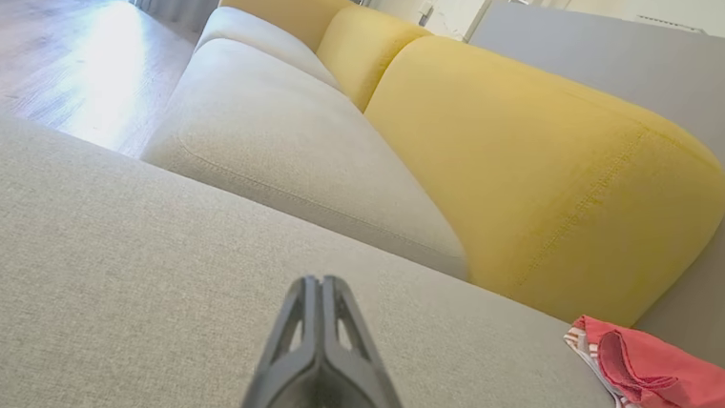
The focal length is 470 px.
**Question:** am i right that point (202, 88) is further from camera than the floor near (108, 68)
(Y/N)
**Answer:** N.

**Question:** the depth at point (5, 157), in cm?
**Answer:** About 34.1cm.

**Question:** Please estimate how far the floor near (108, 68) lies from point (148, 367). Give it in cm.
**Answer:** About 195.9cm apart.

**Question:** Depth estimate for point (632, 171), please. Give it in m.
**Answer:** Estimated at 0.748m.

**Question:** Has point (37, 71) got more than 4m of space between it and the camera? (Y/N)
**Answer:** N.

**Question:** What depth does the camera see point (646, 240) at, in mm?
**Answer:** About 795mm from the camera.

